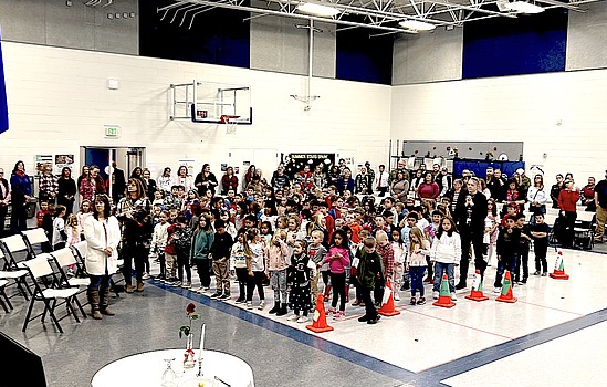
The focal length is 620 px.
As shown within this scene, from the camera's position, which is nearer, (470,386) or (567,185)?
(470,386)

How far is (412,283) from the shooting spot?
905 centimetres

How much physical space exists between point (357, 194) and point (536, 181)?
19.9 ft

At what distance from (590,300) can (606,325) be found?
1379 millimetres

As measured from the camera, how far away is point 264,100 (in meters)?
18.9

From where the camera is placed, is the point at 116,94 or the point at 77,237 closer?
the point at 77,237

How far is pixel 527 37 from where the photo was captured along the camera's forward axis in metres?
18.2

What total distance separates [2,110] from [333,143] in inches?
564

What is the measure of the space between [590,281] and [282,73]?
37.5ft

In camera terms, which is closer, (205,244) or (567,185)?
(205,244)

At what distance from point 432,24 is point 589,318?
39.2ft

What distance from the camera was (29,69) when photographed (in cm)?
1427

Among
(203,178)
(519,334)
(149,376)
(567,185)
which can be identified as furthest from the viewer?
(203,178)

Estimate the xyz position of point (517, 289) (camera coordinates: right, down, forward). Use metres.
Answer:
(3.48, 1.55, 10.17)

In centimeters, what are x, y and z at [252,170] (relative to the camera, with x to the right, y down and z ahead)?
(-148, -66, 1797)

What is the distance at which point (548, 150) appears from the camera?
17712 millimetres

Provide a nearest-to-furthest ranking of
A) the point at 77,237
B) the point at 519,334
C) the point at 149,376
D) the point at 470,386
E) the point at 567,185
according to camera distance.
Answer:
the point at 149,376 < the point at 470,386 < the point at 519,334 < the point at 77,237 < the point at 567,185

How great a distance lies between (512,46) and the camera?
18553 millimetres

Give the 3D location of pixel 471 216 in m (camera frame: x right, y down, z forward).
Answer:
(2.86, 0.39, 10.63)

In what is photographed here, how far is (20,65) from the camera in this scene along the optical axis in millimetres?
14122

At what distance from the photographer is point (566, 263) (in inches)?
490

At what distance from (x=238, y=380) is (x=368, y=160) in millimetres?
18184

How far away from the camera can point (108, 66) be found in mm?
15642
